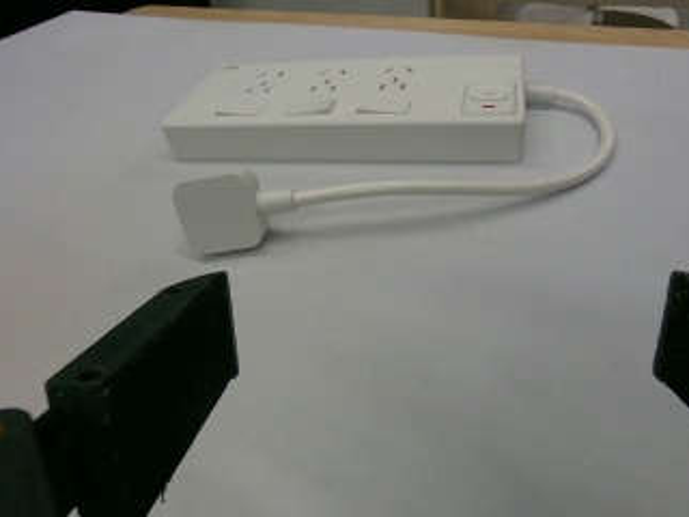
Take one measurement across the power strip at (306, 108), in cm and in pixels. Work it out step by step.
Physical size ≈ 21.1 cm
Edge pixels: (175, 108), (524, 108)
Size in pixels = 524 - 175 = 349 px
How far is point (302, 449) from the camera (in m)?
0.151
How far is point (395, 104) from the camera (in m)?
0.260
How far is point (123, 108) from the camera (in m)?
0.359
